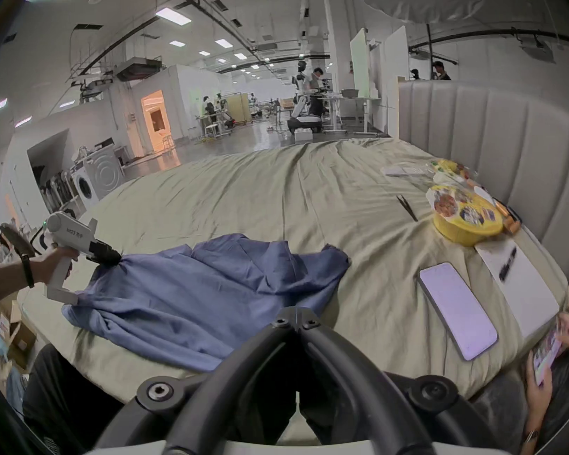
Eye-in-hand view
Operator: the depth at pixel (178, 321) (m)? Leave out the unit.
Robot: 0.25
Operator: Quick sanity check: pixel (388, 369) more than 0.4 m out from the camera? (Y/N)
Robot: N
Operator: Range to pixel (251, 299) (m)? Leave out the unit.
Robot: 0.27
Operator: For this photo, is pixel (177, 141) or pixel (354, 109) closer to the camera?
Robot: pixel (354, 109)
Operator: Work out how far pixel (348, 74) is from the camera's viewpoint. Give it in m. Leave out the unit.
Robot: 4.23
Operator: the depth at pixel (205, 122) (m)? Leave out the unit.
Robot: 5.57
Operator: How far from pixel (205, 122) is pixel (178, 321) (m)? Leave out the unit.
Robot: 6.83
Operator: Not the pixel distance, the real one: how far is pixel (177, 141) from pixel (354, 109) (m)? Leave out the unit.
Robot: 5.95
